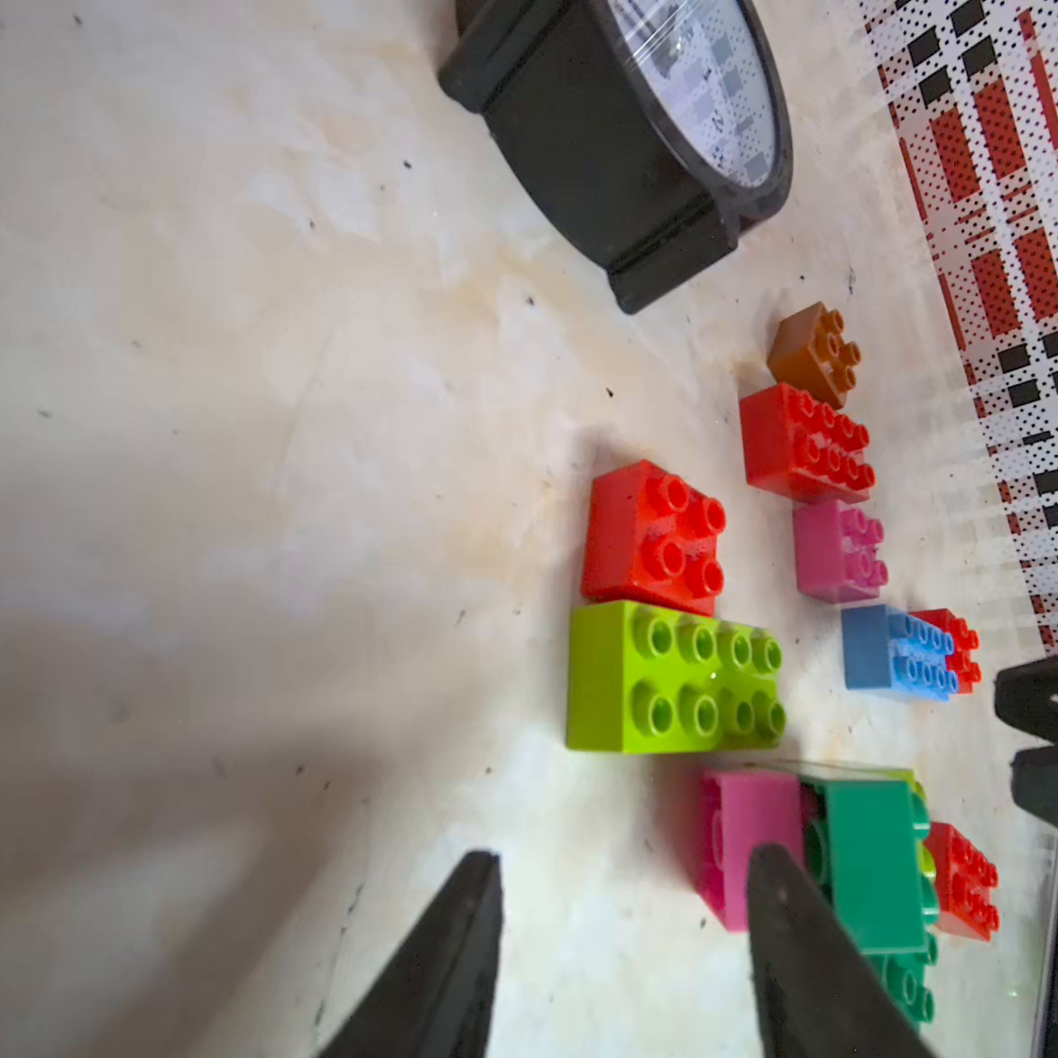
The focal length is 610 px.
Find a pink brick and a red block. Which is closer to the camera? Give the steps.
Pink brick: pixel (838, 535), depth ≈ 22.9 cm
Red block: pixel (657, 524), depth ≈ 15.4 cm
Comparison: 15.4 < 22.9
Closer: red block
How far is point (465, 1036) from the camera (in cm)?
8.0
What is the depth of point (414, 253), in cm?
13.8
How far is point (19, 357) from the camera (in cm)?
8.7
